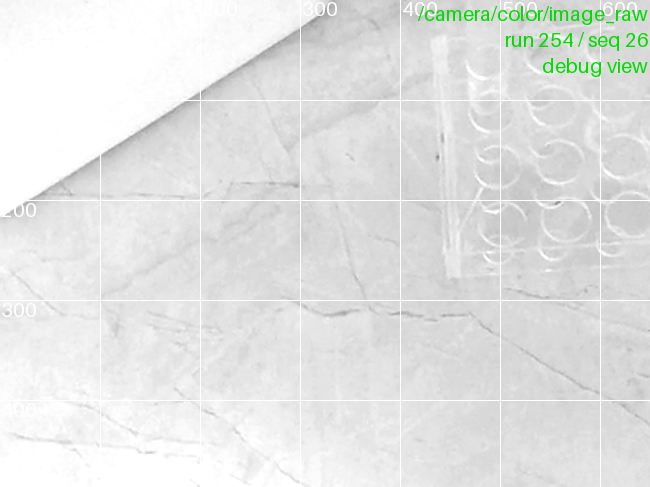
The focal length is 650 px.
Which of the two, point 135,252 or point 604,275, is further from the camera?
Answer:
It would be point 135,252.
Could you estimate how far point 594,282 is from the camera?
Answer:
It's about 0.22 m away.
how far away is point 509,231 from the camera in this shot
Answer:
Maybe 0.23 m.
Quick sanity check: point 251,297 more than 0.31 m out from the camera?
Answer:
No
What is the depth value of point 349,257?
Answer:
It's roughly 0.24 m from the lens.
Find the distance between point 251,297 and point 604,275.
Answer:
Best guess: 0.13 m.
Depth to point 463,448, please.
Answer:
Roughly 0.21 m from the viewpoint.
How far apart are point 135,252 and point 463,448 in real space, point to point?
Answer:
Around 0.15 m.
